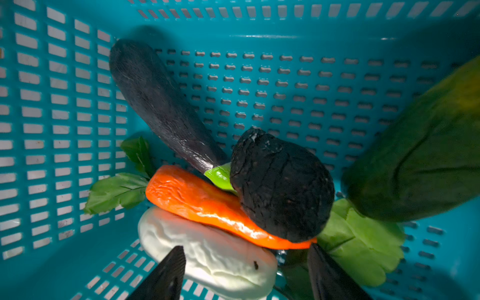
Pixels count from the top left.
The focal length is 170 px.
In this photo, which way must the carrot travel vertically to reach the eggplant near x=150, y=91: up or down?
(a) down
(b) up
(b)
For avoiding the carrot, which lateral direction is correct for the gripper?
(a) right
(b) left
(a)
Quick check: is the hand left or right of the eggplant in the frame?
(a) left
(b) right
(b)
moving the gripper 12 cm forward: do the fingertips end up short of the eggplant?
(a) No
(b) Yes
(a)
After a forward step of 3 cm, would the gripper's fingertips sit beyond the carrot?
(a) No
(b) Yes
(a)
